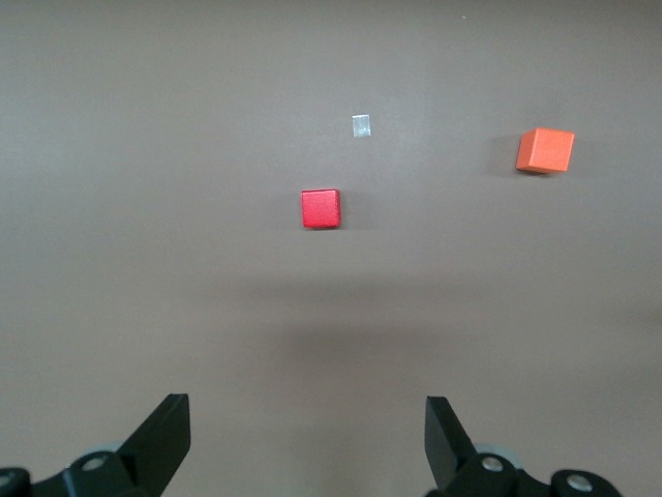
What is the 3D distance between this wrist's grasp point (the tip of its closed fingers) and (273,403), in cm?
51.0

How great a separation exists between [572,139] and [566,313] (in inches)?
9.76

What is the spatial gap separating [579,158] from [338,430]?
0.535 meters

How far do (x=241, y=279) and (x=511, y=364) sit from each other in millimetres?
427

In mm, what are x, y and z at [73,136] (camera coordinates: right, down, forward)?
(-390, -175, 594)

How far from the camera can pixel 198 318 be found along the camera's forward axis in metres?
0.623

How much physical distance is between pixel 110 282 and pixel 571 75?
28.88 inches

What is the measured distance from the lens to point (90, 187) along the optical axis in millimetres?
604

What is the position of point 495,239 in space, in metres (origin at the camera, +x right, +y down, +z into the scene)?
(0.232, -0.019, 0.573)

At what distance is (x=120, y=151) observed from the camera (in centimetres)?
59.3

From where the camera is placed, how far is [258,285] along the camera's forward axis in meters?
0.608

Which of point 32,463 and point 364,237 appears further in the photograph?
point 32,463

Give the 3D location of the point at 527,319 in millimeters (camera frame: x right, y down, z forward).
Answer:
(283, 98, 587)

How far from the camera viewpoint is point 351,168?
1.880 feet

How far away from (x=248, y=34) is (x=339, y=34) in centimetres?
12.7

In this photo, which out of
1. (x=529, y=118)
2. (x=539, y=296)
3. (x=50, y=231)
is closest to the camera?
(x=529, y=118)

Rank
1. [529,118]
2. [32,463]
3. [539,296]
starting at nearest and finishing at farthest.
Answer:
[529,118] < [539,296] < [32,463]

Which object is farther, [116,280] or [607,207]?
[116,280]

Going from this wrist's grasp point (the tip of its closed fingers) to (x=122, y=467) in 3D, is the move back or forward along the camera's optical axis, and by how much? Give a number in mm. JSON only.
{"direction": "back", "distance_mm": 61}

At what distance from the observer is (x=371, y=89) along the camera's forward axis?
21.83 inches

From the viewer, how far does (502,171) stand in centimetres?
55.8

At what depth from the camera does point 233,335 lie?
623 mm

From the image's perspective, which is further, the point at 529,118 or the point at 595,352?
the point at 595,352

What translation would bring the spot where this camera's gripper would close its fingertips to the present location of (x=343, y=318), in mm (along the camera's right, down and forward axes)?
(25, 37, 443)

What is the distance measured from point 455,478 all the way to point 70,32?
72.7cm

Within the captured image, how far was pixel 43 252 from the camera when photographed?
0.625 m

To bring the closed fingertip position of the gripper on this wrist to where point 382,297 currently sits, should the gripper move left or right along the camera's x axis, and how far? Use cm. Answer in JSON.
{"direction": "right", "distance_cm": 8.2}
